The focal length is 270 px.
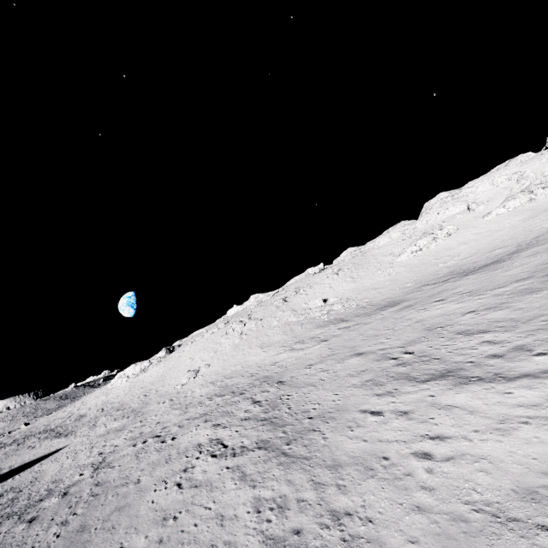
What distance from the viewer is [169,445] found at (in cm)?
1883

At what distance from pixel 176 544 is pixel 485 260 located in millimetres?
39364

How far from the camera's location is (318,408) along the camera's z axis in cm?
1560

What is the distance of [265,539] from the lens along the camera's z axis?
8.84 m

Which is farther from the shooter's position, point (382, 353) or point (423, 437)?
point (382, 353)

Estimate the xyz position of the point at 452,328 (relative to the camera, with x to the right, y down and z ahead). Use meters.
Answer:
(11.97, 3.65, 18.38)

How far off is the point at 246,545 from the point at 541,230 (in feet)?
148

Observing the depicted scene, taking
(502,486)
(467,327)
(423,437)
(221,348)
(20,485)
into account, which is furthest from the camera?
(221,348)

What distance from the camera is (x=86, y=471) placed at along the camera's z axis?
818 inches

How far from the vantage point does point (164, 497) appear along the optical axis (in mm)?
12922

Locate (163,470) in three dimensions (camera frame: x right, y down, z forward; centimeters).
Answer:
(-625, 1107, 1544)

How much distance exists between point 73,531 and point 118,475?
450 centimetres

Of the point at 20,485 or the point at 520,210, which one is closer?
the point at 20,485

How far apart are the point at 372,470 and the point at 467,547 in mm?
3568

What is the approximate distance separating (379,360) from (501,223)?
133ft

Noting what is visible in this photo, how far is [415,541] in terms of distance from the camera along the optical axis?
283 inches

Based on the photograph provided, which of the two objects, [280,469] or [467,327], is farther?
[467,327]

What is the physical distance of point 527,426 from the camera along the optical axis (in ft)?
30.2

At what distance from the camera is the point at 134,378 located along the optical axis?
52.5m

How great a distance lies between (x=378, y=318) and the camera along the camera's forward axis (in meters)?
28.5

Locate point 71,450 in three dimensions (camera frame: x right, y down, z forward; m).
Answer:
(-20.94, 18.28, 28.33)

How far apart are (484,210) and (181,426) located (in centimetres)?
5968

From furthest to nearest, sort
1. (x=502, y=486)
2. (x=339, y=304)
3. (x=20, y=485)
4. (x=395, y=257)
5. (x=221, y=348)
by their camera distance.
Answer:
(x=395, y=257), (x=221, y=348), (x=339, y=304), (x=20, y=485), (x=502, y=486)
